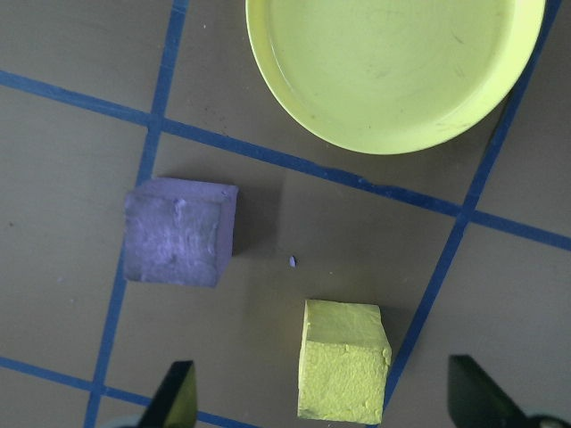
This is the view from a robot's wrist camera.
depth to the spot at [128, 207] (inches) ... 10
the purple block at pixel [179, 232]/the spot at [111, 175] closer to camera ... purple block at pixel [179, 232]
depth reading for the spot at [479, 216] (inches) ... 12
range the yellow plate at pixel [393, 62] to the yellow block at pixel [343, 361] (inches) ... 8
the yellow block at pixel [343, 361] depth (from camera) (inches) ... 11
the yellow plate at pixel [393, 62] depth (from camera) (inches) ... 11
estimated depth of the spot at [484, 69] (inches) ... 11
